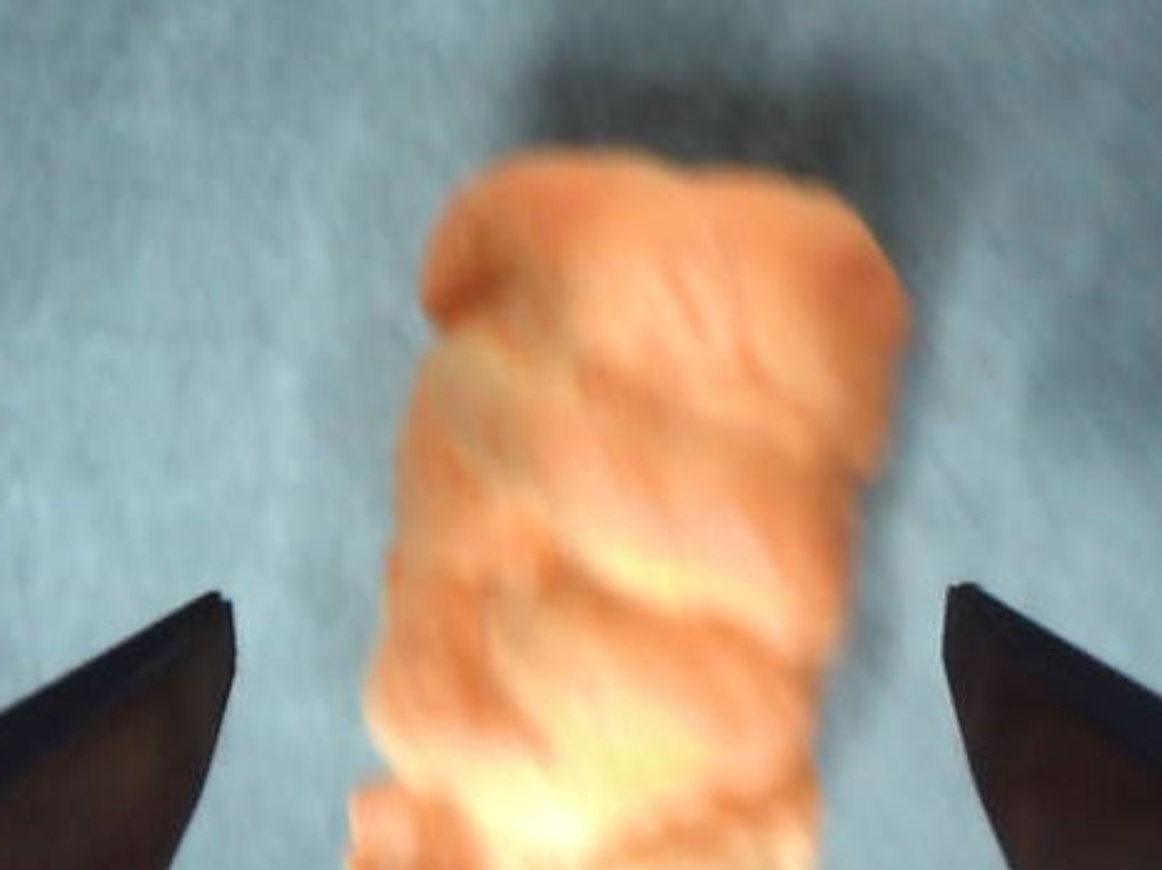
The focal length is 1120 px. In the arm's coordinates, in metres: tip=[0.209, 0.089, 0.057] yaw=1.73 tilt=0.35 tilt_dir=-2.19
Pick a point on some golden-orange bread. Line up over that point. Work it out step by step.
Golden-orange bread: at (629, 562)
Going straight down, the gripper lands at: (597, 625)
Gap right in the image ≈ 0.005 m
Gap up in the image ≈ 0.009 m
Image right, in the arm's axes = (cos(yaw), sin(yaw)) = (cos(1.73), sin(1.73)) = (-0.159, 0.987)
Image up, in the arm's axes = (-sin(yaw), cos(yaw)) = (-0.987, -0.159)
Move = gap right × image right + gap up × image up = 0.005 × (-0.159, 0.987) + 0.009 × (-0.987, -0.159) = (-0.010, 0.004) m
Target = tip + move = (0.209, 0.089) + (-0.010, 0.004) = (0.199, 0.093) m
Distance to move = √((-0.010)² + 0.004²) = 0.011 m
Already lined up (within 0.02 m)? 0.011 < 0.02, so yes
